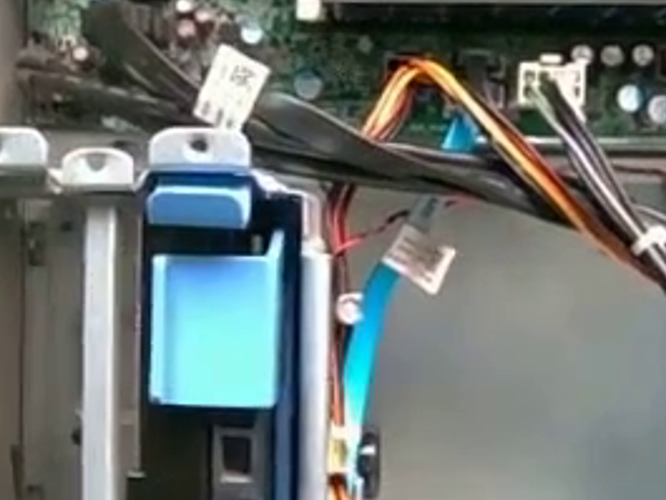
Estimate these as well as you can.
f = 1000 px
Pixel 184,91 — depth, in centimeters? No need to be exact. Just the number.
25
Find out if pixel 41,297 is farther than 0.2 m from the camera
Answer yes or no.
Yes.
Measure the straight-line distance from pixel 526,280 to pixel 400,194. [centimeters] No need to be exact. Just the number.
8
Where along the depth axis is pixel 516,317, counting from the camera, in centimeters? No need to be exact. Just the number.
33
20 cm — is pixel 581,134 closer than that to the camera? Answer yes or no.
No.
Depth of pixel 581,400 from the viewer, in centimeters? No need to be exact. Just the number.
33
